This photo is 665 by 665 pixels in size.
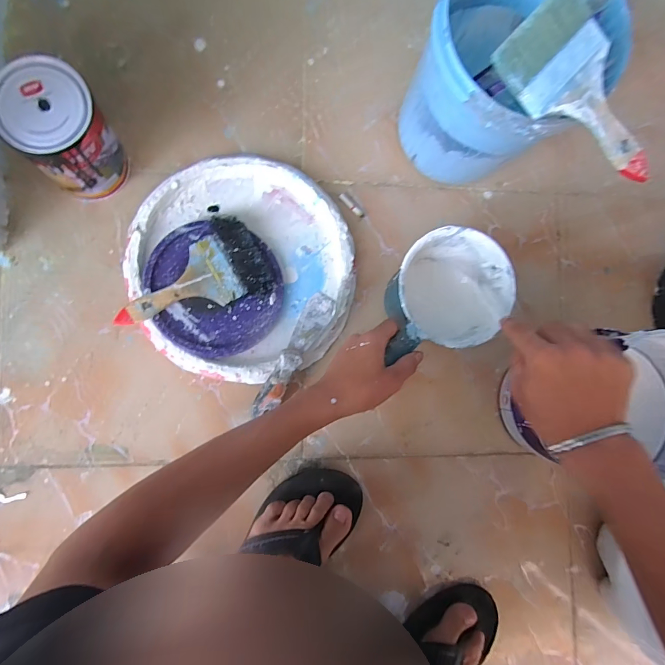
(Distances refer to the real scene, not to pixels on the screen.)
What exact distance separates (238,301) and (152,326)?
118mm

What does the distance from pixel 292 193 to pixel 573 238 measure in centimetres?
44.9

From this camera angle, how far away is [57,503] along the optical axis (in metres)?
0.488

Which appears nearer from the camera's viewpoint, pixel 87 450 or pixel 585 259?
pixel 87 450

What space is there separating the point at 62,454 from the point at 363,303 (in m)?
0.461

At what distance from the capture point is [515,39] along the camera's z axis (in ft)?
1.281

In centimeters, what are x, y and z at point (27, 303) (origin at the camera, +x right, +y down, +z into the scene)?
(-40.9, -3.7, 49.7)

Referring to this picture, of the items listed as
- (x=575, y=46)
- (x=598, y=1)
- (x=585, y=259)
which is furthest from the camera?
(x=585, y=259)

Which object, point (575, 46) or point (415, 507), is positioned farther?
point (415, 507)

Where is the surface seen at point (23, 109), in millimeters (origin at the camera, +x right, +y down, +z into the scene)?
(-329, -236, 399)

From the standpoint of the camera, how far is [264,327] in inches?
21.32

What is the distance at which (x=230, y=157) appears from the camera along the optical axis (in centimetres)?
54.7

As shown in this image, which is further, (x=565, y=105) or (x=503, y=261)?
(x=503, y=261)

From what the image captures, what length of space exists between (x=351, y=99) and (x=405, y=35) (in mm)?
137

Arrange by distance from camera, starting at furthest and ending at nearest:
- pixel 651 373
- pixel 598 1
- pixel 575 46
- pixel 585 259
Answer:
pixel 585 259
pixel 651 373
pixel 598 1
pixel 575 46

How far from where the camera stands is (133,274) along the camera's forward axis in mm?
508

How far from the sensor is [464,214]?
0.620 m

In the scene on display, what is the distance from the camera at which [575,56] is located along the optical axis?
0.403m

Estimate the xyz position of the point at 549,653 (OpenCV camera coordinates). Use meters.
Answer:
(0.321, 0.478, 0.592)

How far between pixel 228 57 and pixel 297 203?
24.0cm

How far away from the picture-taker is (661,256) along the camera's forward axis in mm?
676

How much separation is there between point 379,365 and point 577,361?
17.4 centimetres

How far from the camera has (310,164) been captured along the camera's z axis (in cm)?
58.7
